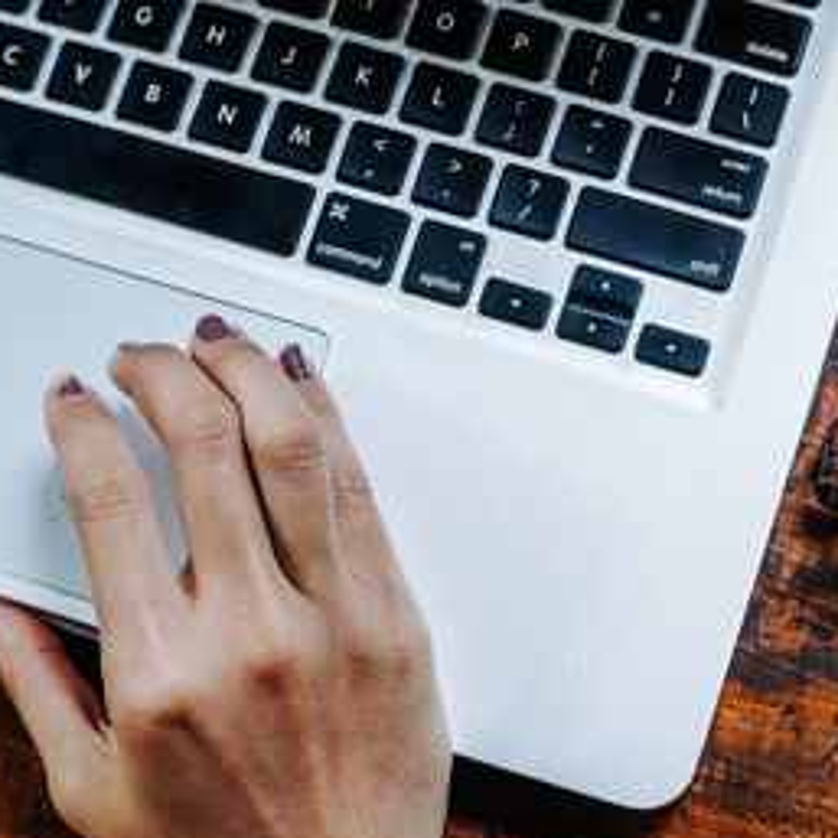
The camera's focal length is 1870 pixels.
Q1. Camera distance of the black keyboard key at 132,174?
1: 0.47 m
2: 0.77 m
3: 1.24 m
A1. 1

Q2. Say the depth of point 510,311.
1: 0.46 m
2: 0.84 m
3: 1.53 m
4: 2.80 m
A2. 1

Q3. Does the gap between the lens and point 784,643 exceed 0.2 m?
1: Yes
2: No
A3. 1

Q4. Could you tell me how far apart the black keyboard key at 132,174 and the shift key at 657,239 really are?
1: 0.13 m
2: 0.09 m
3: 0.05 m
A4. 1

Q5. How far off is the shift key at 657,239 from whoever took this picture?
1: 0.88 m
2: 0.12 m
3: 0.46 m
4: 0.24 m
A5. 3

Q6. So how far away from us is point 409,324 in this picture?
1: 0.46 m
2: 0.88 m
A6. 1

